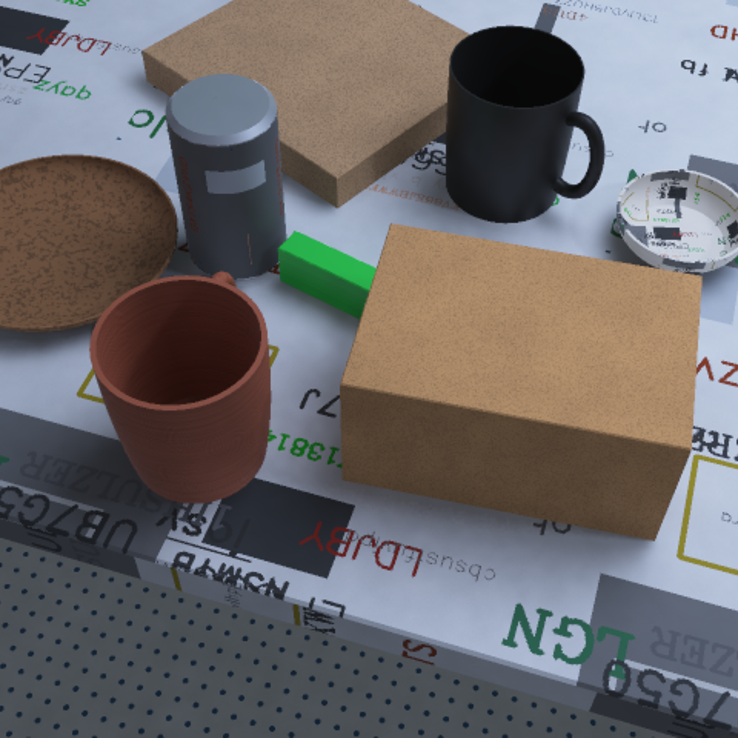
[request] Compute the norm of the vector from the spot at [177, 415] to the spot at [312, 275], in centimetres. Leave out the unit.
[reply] 18.9
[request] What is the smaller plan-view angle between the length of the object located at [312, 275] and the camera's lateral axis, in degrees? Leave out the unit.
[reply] 32
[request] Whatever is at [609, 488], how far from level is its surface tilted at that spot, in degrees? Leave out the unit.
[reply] 90
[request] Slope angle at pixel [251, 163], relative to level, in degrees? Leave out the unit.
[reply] 90
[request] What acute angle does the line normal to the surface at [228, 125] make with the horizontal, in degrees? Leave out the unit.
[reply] 90
